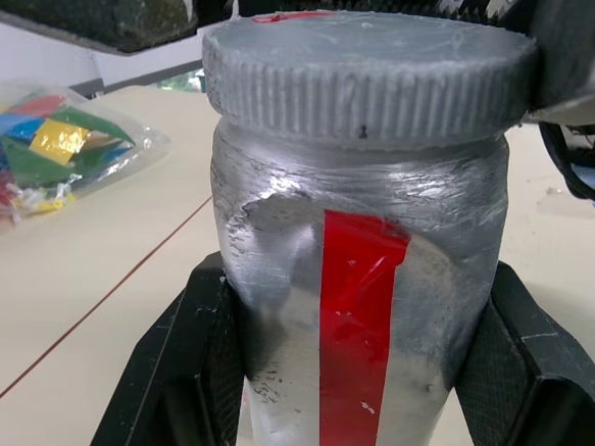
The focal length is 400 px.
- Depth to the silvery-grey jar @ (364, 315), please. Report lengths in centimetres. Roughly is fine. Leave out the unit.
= 6
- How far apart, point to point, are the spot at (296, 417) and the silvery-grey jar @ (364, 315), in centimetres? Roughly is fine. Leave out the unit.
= 3
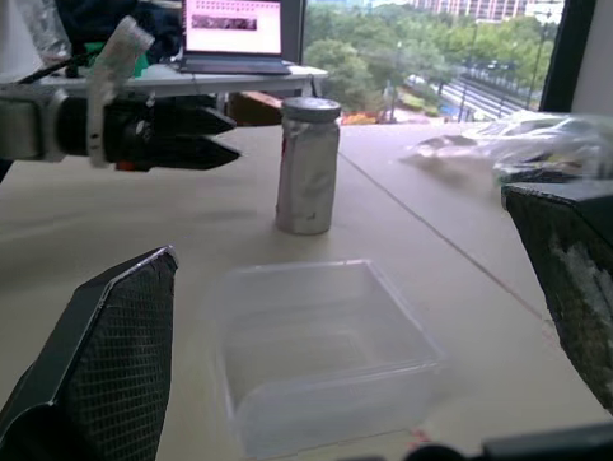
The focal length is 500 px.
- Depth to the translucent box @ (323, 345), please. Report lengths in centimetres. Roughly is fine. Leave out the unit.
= 32
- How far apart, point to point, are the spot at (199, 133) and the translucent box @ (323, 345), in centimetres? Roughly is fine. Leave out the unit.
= 21
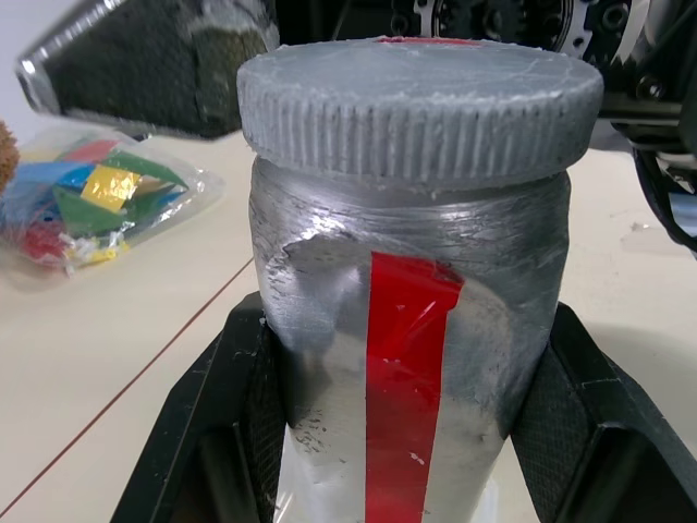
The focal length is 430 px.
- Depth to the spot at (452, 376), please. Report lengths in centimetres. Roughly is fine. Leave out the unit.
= 6
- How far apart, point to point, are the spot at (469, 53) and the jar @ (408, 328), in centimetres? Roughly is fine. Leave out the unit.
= 4
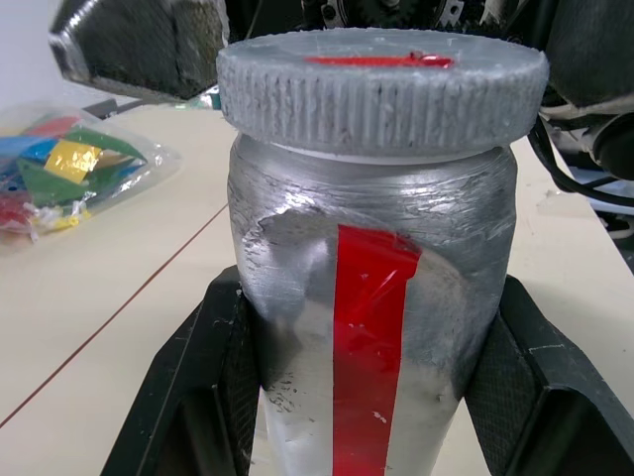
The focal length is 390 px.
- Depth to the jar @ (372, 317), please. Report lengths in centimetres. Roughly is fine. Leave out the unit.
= 6
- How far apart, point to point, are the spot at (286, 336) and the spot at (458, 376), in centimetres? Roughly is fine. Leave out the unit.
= 3
